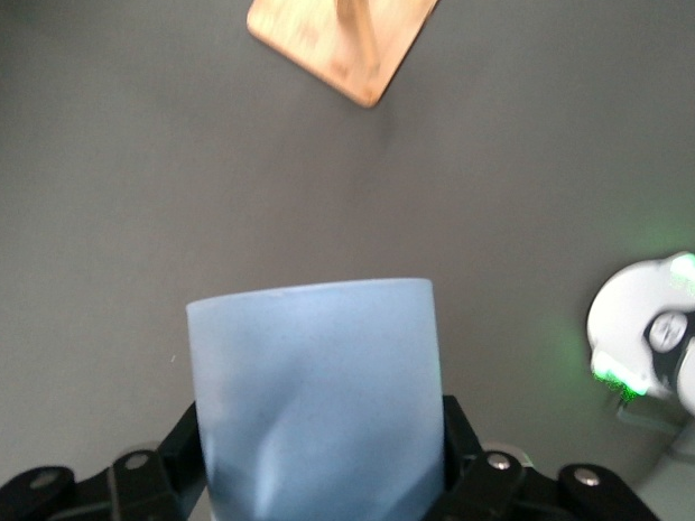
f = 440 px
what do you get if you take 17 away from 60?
60 minus 17 is 43.
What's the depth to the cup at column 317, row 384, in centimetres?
10
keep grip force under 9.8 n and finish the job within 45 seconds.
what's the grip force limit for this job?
9.8 n
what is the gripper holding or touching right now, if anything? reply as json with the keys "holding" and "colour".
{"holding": "cup", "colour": "light blue"}
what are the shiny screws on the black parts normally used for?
they're used to fasten parts together.
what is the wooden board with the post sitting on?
on the grey surface
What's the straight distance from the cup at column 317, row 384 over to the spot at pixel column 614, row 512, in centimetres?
7
